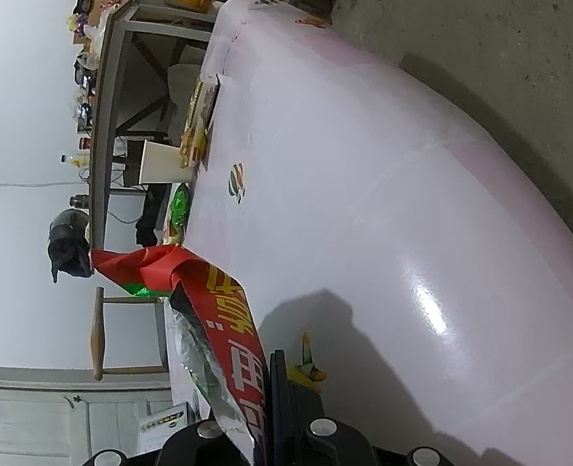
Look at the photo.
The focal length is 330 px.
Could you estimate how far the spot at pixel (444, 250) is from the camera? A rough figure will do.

Approximately 11 centimetres

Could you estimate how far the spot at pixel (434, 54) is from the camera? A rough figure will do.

Approximately 65 centimetres

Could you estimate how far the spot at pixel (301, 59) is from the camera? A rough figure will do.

Approximately 23 centimetres

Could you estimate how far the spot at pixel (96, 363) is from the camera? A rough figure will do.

Approximately 106 centimetres

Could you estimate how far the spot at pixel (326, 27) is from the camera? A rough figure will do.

Approximately 29 centimetres

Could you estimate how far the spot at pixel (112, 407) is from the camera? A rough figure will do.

Approximately 158 centimetres

